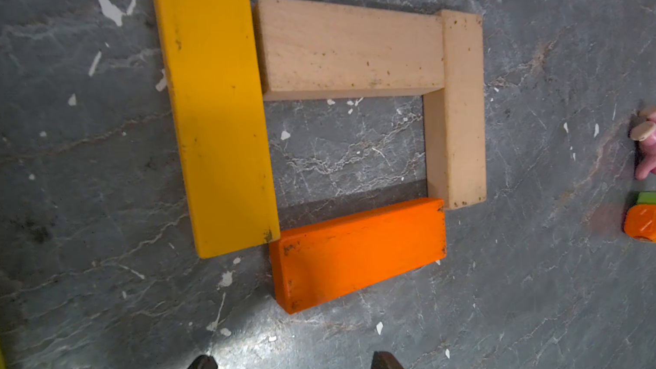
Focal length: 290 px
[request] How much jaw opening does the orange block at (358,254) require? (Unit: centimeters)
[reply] roughly 3.1 centimeters
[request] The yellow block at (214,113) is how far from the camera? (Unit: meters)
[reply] 0.094 meters, roughly.
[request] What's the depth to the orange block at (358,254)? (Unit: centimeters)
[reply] Looks like 12.4 centimeters.
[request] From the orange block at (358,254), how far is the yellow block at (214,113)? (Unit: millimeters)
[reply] Best guess: 77 millimeters.
